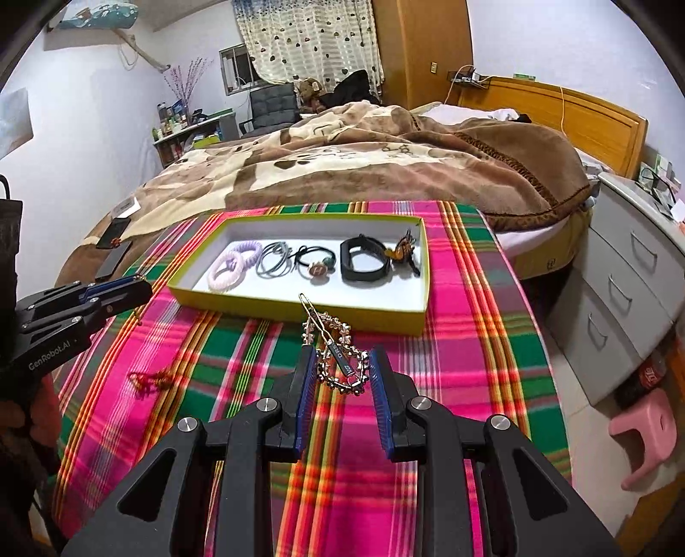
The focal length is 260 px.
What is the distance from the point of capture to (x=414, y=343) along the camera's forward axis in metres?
0.214

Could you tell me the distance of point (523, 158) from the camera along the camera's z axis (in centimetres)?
57.2

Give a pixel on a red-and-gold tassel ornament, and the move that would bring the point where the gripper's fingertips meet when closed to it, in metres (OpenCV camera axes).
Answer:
(148, 381), offset (-0.195, 0.058, 0.072)

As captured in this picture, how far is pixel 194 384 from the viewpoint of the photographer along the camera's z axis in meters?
0.202

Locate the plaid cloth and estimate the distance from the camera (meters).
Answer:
(463, 343), 0.206 meters

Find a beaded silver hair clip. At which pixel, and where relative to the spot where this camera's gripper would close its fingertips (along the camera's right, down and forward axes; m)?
[341,362], offset (-0.001, 0.000, -0.004)

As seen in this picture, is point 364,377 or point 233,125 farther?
point 233,125

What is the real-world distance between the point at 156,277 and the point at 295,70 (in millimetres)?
2546

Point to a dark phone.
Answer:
[114, 259]

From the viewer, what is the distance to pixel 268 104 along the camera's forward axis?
198.1cm

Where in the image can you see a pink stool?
(647, 433)

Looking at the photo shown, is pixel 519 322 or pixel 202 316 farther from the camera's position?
pixel 202 316

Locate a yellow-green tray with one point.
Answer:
[300,309]

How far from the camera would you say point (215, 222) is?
43.7 centimetres

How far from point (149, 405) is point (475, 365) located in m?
0.297

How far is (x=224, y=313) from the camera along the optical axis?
26.5 centimetres

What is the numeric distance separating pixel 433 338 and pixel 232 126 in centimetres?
263.7

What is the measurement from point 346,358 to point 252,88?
2832mm

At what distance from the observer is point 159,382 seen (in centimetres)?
20.2

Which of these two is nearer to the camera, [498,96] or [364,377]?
[364,377]

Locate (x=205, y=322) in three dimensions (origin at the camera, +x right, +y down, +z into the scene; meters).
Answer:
(-0.146, 0.038, 0.257)

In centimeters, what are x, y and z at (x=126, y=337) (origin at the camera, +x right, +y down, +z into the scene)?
(-27.1, 6.4, 24.8)

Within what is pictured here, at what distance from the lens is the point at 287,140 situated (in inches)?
42.91
